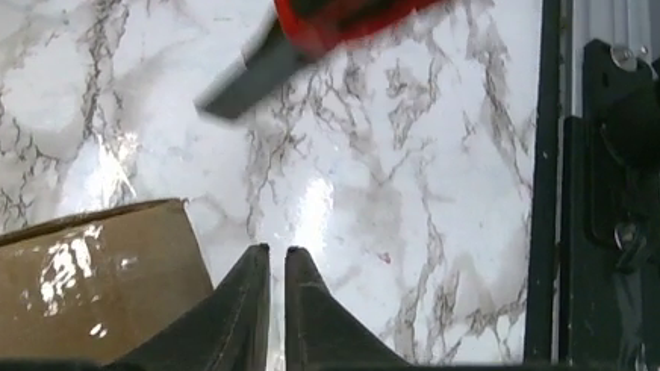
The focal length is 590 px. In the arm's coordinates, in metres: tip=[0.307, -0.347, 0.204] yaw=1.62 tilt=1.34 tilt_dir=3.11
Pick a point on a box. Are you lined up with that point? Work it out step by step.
Box: pixel (84, 285)
Going straight down, the gripper lands at: (276, 260)
Gap right in the picture ≈ -0.044 m
Gap up in the picture ≈ -0.012 m
Picture right, in the arm's axes = (cos(yaw), sin(yaw)) = (cos(1.62), sin(1.62)) = (-0.049, 0.999)
Picture up, in the arm's axes = (-sin(yaw), cos(yaw)) = (-0.999, -0.049)
Move = gap right · picture right + gap up · picture up = -0.044 · (-0.049, 0.999) + (-0.012) · (-0.999, -0.049) = (0.014, -0.043) m
New position = tip + move = (0.307, -0.347) + (0.014, -0.043) = (0.321, -0.390) m
Distance to move = √(0.014² + (-0.043)²) = 0.045 m
Lined up (within 0.02 m)? 0.045 ≥ 0.02, so no
